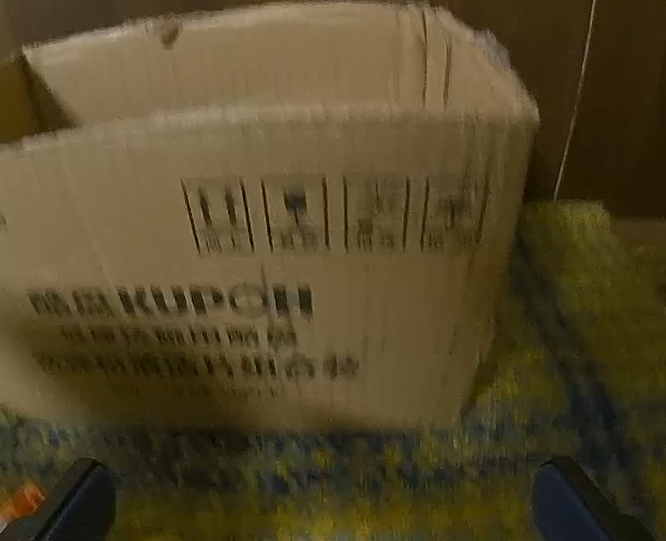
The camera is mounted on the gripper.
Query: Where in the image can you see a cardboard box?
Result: <234, 279>
